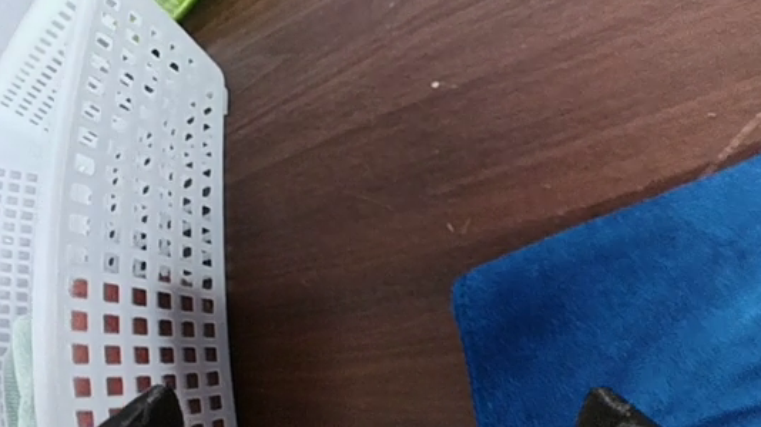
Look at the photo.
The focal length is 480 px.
The royal blue towel at 677,301 stays put; if you carried the white perforated basket at 87,227 there, would you move it right or left across the image?
right
From the white perforated basket at 87,227, which vertical direction in the image leads to the royal blue towel at 677,301? Say up or down.
down
